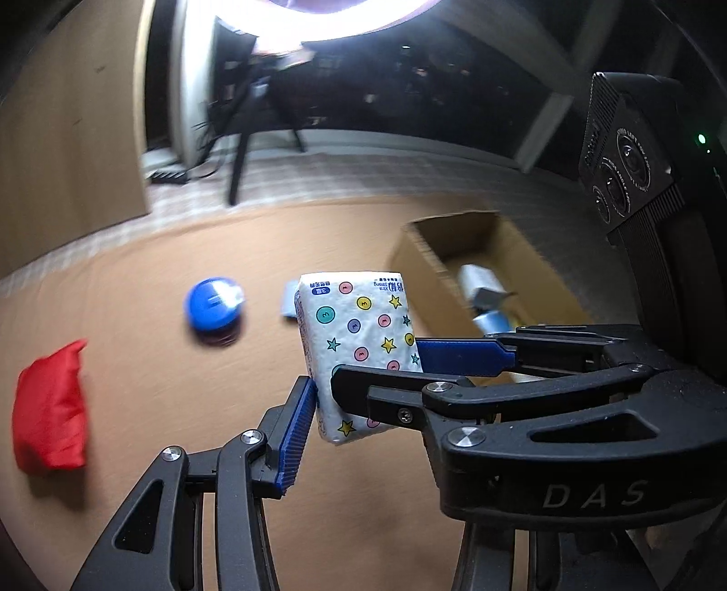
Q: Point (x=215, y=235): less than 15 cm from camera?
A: No.
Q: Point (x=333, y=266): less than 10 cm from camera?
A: No.
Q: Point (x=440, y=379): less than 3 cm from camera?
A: No.
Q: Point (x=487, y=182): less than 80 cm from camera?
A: Yes.
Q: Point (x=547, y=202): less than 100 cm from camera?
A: Yes.
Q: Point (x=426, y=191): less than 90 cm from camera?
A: Yes.
